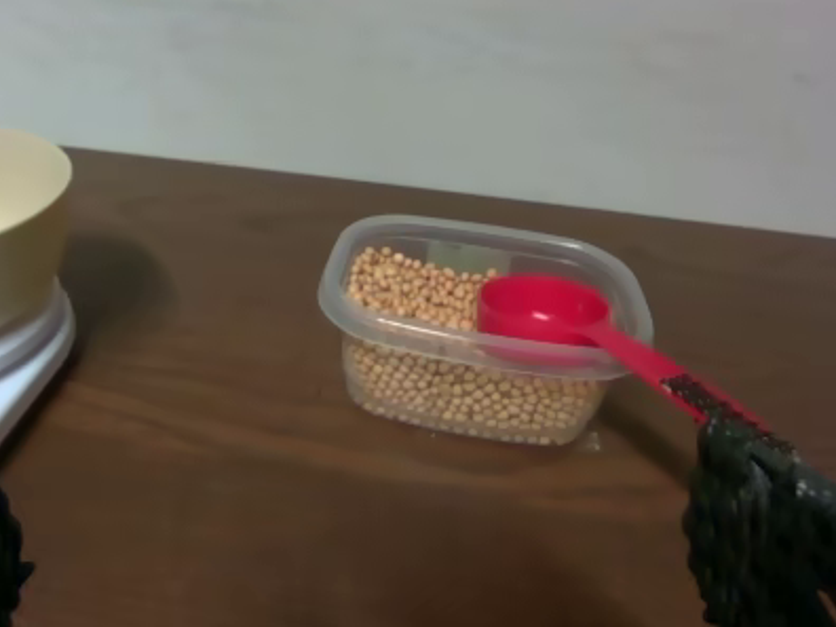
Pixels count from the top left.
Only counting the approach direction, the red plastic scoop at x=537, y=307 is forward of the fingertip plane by 0.23 meters.
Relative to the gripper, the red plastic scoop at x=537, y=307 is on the right.
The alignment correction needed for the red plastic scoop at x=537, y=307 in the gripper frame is 0.10 meters to the right and 0.09 meters down.
